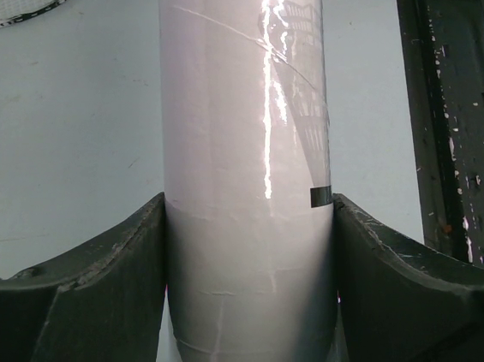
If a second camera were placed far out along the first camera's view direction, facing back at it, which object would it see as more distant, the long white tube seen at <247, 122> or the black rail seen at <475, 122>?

the long white tube

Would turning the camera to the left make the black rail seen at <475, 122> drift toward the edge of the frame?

yes

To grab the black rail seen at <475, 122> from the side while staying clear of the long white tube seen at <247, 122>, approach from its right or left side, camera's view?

right

